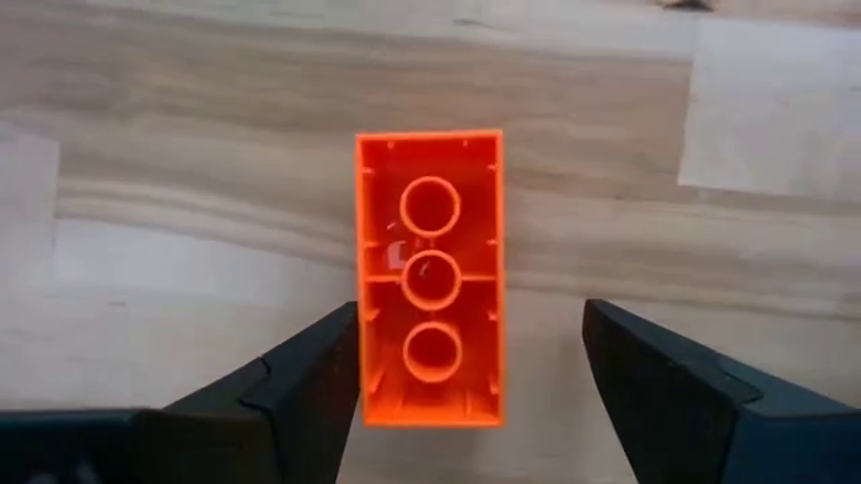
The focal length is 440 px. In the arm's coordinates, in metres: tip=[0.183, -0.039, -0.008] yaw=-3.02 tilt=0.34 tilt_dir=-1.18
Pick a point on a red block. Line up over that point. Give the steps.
Red block: pixel (431, 309)
Going straight down, the gripper lands at: (481, 317)
Gap right in the image ≈ -0.011 m
Gap up in the image ≈ 0.004 m
Image right, in the arm's axes = (cos(yaw), sin(yaw)) = (cos(-3.02), sin(-3.02)) = (-0.993, -0.121)
Image up, in the arm's axes = (-sin(yaw), cos(yaw)) = (0.121, -0.993)
Move = gap right × image right + gap up × image up = -0.011 × (-0.993, -0.121) + 0.004 × (0.121, -0.993) = (0.011, -0.003) m
New position = tip + move = (0.183, -0.039) + (0.011, -0.003) = (0.194, -0.042) m
Distance to move = √(0.011² + (-0.003)²) = 0.011 m
Already lined up (within 0.02 m)? 0.011 < 0.02, so yes
